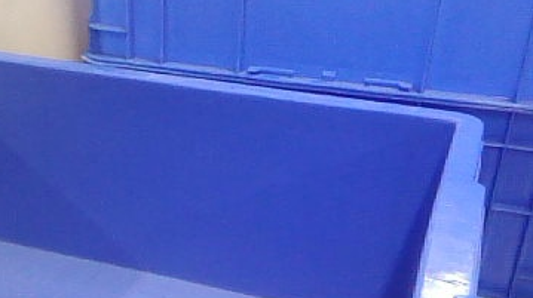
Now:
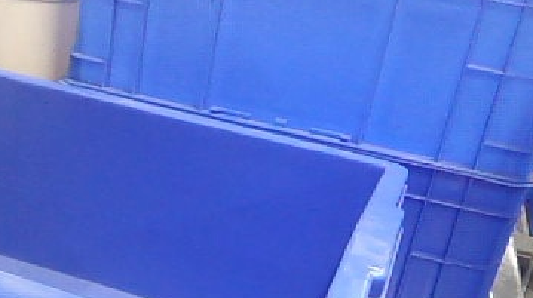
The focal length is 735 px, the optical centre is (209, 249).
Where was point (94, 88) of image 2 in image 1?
[119, 62]
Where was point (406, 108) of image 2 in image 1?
[473, 45]
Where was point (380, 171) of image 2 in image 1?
[451, 127]
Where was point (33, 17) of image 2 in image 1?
out of view
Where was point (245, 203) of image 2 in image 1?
[298, 176]
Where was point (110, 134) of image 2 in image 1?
[142, 114]
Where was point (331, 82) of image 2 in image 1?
[384, 24]
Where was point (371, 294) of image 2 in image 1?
out of view
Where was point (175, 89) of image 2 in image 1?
[208, 52]
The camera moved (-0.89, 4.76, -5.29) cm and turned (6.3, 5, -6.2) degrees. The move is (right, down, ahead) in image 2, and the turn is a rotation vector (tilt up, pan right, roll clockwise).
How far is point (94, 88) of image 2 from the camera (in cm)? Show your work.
In image 1: (119, 62)
Lens distortion: small
With the camera's turn undone = (119, 62) rotated by (-6.3, -5, 6.2) degrees = (72, 132)
Parallax in y = 132 - 88 = 44 px
Pixels from centre = 132 - 249 = -117 px
Depth = (focal length * move down - pixels from centre * move ahead) / parallax = (735 * 4.76 - (-117) * (-5.29)) / 44 = (3498.6 - 618.93) / 44 = 2879.67 / 44 = 65.4 cm
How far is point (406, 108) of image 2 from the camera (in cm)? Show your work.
In image 1: (473, 45)
Lens distortion: small
With the camera's turn undone = (473, 45) rotated by (-6.3, -5, 6.2) degrees = (413, 159)
Parallax in y = 159 - 108 = 51 px
Pixels from centre = 159 - 249 = -90 px
Depth = (focal length * move down - pixels from centre * move ahead) / parallax = (735 * 4.76 - (-90) * (-5.29)) / 51 = (3498.6 - 476.1) / 51 = 3022.5 / 51 = 59.3 cm
